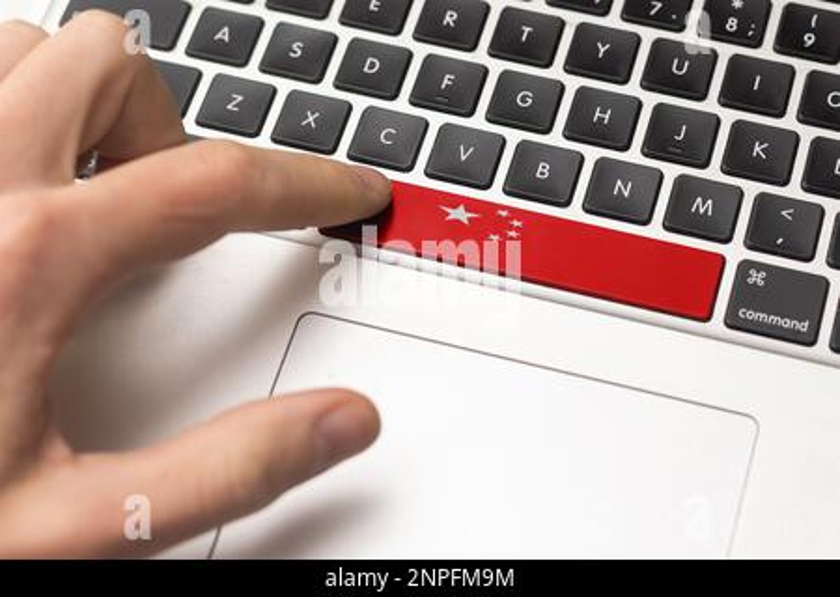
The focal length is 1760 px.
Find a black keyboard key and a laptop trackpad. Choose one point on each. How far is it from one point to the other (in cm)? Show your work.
Black keyboard key: at (777, 303), depth ≈ 37.0 cm
Laptop trackpad: at (503, 461), depth ≈ 35.8 cm
Offset in the image plane ≈ 6.7 cm
Depth offset = 37.0 − 35.8 = 1.2 cm
Straight-line distance = √(offset in the image plane² + depth offset²) = √(6.7² + 1.2²) = 6.8 cm
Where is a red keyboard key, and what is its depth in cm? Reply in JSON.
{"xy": [544, 250], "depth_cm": 38.0}
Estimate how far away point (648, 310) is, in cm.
37.5
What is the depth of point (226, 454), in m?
0.325
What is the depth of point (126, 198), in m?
0.342
